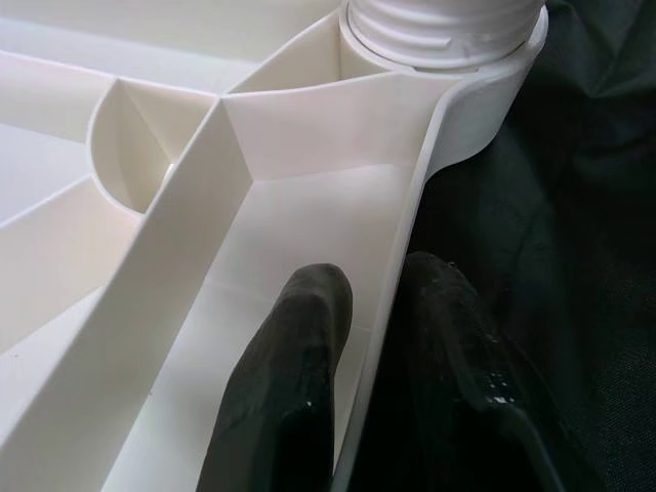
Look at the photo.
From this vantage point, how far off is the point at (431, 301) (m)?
0.073

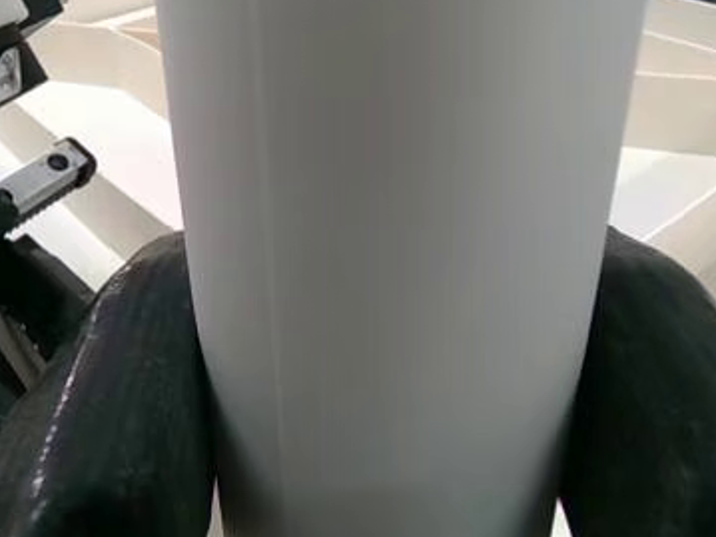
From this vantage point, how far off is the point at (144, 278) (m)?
0.072

